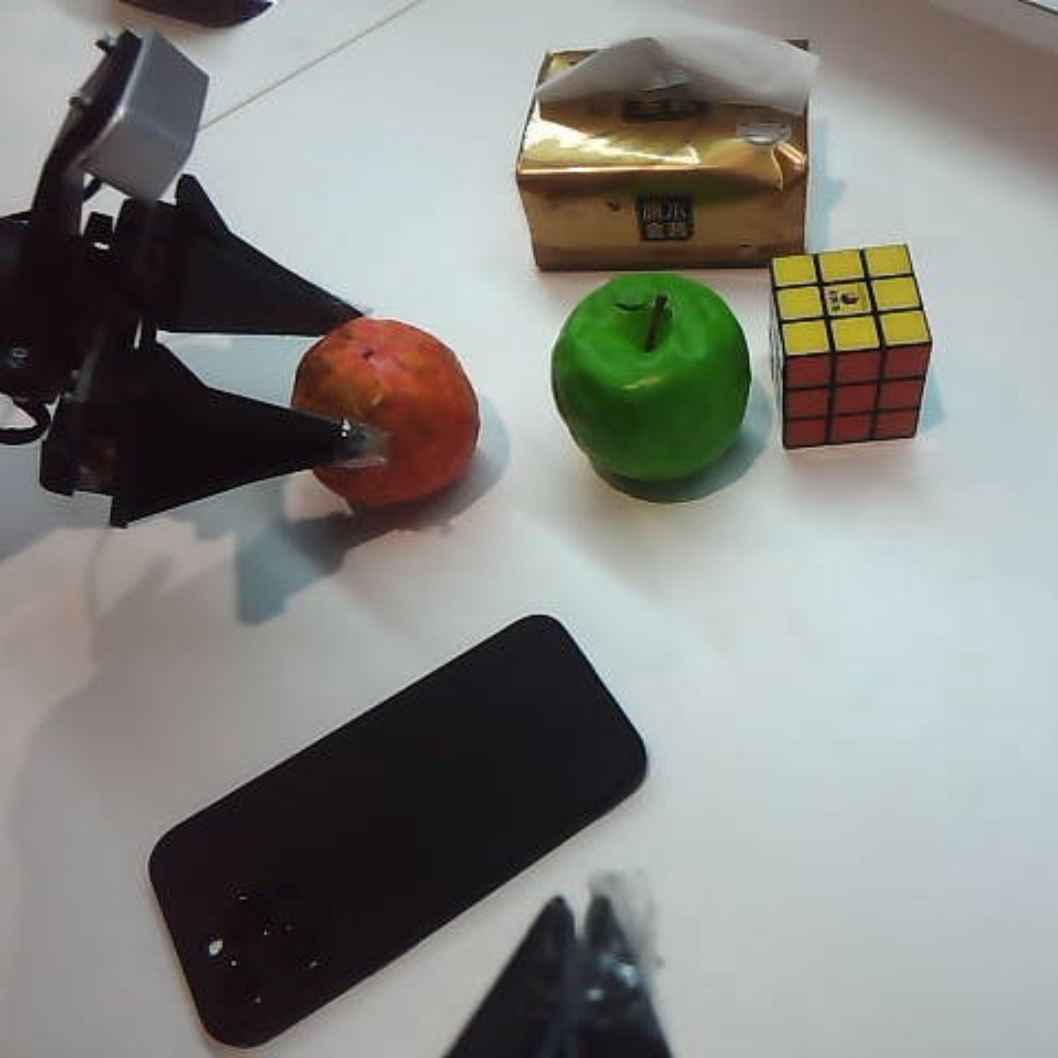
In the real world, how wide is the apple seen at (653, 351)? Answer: around 0.077 m
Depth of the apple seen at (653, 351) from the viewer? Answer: around 0.380 m
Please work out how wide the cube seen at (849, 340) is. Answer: around 0.062 m
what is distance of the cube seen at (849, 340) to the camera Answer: around 0.387 m
